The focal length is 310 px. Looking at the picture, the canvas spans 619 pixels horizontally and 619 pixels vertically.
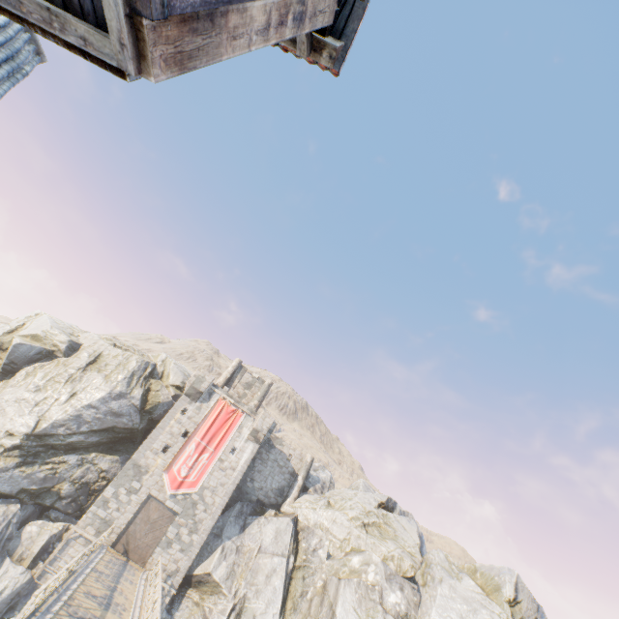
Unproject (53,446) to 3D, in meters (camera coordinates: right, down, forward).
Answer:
(-20.55, 10.99, 24.86)

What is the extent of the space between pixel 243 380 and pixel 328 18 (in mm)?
37636

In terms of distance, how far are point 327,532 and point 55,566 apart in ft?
69.4

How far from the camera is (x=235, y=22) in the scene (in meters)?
2.46

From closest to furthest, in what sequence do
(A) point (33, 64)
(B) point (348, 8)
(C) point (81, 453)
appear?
1. (B) point (348, 8)
2. (A) point (33, 64)
3. (C) point (81, 453)

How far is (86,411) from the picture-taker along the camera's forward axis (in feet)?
86.5

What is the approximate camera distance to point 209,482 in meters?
27.7

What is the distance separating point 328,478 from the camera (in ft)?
118

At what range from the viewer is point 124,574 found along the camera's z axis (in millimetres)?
19922

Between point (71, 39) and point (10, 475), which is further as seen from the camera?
point (10, 475)

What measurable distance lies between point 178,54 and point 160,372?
36.1m

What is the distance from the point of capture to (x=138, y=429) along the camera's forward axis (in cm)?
2875

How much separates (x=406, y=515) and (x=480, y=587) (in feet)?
57.5

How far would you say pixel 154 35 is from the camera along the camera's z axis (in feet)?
6.33

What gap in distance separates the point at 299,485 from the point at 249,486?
5254 mm

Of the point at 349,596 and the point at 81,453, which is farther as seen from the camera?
the point at 81,453

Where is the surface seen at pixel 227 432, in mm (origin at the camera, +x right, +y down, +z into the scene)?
(-7922, 11953, 30000)

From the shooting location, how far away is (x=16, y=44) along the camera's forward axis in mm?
5676

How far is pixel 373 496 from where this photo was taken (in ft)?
115

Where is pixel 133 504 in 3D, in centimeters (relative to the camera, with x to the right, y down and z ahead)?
(-1419, 1575, 2502)

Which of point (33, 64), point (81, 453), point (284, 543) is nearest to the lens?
point (33, 64)

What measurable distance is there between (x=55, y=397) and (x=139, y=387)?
634cm

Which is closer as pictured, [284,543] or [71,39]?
[71,39]
